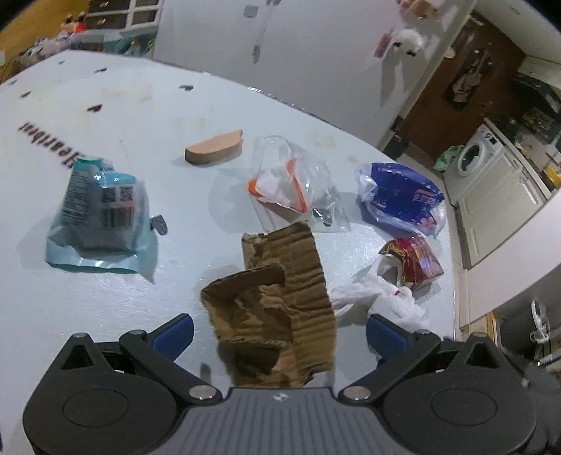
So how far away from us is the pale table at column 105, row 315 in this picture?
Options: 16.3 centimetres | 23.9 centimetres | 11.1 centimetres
16.3 centimetres
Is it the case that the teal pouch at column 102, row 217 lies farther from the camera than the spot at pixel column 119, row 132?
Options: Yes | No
No
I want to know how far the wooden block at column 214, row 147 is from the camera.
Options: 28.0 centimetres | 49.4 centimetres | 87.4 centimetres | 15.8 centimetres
28.0 centimetres
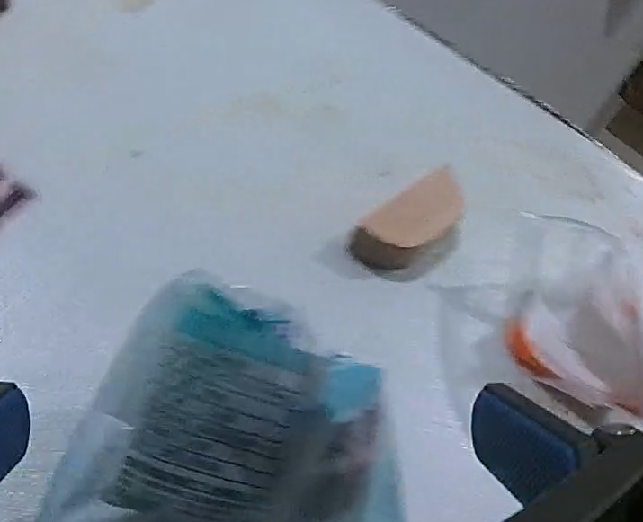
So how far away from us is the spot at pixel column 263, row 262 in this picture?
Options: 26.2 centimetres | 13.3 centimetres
26.2 centimetres
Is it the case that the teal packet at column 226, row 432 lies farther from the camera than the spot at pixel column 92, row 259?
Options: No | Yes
No
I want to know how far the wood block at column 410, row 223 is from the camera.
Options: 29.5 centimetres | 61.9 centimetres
29.5 centimetres
